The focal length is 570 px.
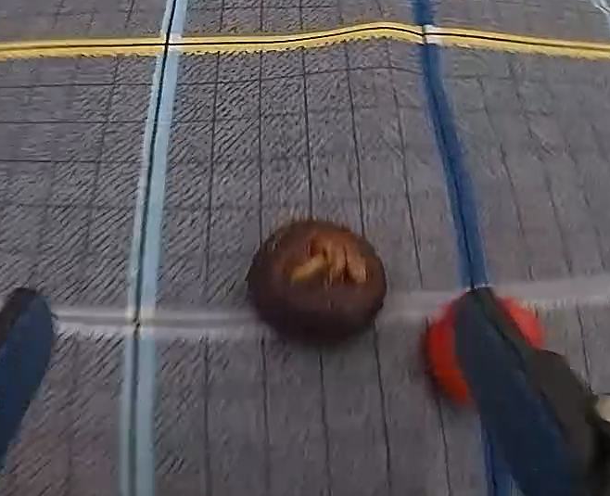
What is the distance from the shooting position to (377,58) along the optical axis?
0.21 m

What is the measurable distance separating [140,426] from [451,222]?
115mm

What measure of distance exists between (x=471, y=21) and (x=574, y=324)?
0.13 metres

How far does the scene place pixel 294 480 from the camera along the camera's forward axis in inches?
5.87

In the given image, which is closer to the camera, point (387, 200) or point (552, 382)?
point (552, 382)

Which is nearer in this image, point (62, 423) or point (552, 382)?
point (552, 382)

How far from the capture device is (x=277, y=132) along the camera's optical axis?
0.19 meters

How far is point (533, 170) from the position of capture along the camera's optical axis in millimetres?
196

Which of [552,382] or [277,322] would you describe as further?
[277,322]

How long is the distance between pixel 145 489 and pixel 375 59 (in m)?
0.17

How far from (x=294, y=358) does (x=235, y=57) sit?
115 millimetres

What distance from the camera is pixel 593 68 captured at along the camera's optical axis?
22.1cm

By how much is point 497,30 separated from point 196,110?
13.4 cm

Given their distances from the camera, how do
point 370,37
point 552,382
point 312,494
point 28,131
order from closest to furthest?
point 552,382 < point 312,494 < point 28,131 < point 370,37

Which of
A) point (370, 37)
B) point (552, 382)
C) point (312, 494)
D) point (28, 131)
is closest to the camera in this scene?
point (552, 382)

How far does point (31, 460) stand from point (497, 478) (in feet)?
0.43

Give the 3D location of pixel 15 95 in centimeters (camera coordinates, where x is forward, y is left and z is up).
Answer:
(19.2, 11.0, 5.5)

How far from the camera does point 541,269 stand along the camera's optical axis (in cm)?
18.0

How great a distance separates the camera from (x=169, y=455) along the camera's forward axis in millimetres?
148

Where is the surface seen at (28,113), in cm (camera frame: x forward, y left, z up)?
(18.9, 10.2, 4.7)

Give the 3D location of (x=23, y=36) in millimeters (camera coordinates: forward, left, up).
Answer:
(204, 117, 84)

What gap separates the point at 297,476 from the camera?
14.9 centimetres

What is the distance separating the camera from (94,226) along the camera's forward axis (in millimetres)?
174
